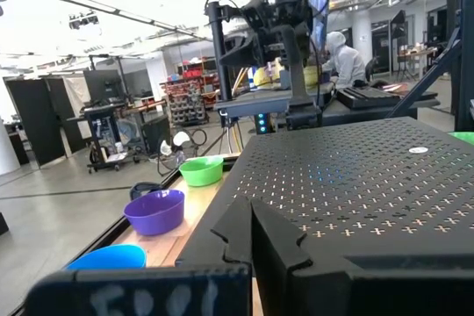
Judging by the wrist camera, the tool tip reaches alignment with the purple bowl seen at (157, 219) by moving down.
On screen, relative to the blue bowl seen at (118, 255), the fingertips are higher.
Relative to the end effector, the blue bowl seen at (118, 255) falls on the left.
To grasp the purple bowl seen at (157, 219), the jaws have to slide left.
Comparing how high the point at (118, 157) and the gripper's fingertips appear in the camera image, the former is higher.
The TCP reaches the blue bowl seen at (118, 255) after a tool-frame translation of 16.5 cm left, 20.6 cm down and 23.1 cm forward.
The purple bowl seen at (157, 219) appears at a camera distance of 46.1 cm.
